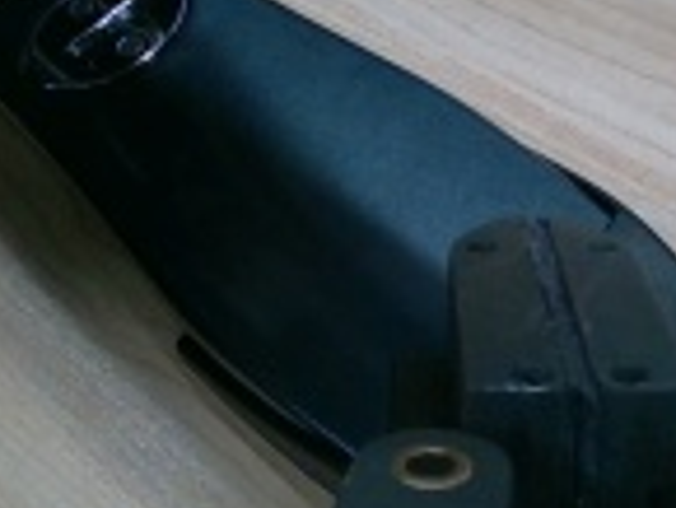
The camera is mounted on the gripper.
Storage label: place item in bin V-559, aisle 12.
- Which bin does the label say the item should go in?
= V-559
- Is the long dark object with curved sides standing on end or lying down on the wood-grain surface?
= It is lying down on the surface.
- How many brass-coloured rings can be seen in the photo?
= One
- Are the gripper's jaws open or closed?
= Closed
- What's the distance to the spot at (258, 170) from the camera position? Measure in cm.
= 13.9
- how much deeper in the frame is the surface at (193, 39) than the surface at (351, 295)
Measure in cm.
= 3.0
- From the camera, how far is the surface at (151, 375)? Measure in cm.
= 14.3
